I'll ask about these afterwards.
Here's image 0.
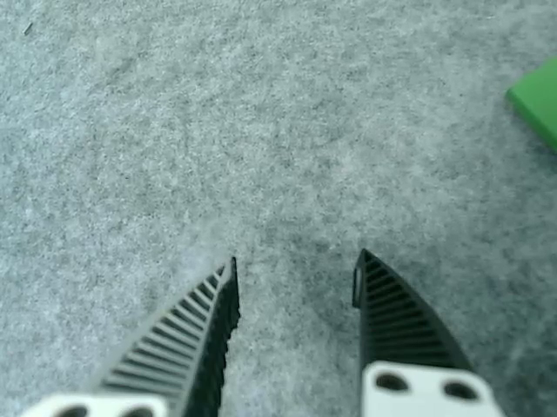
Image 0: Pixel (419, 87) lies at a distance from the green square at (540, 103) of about 3.9 cm.
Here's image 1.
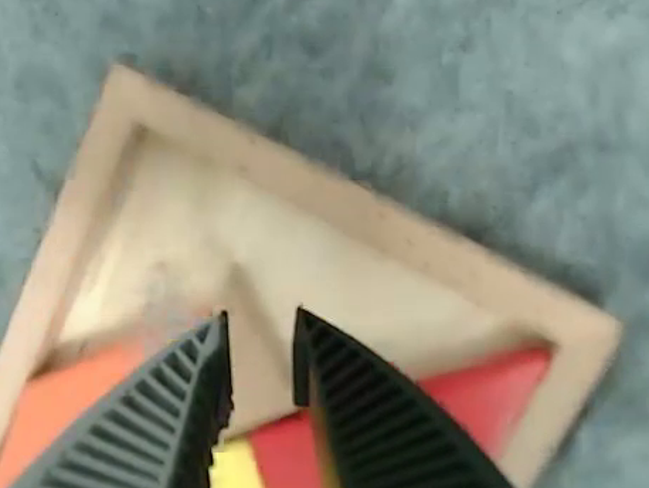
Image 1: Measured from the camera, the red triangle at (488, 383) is 14.4 cm away.
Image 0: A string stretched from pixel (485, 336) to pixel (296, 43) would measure 12.7 cm.
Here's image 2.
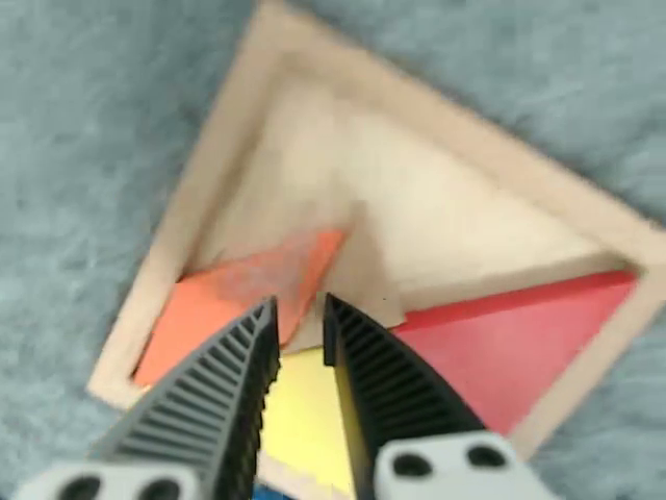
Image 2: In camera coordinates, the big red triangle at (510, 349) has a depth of 12.9 cm.
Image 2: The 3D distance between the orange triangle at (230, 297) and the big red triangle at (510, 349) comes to 7.9 cm.
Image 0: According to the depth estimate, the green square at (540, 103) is 12.6 cm from the camera.
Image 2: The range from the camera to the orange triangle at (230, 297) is 13.5 cm.
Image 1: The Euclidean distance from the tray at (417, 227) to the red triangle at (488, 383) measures 3.7 cm.
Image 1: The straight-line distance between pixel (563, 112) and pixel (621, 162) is 1.6 cm.
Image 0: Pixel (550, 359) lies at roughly 11.9 cm from the camera.
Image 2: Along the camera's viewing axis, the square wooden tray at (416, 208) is 12.7 cm out.
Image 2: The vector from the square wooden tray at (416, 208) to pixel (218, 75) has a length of 6.2 cm.
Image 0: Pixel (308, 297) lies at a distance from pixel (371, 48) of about 9.9 cm.
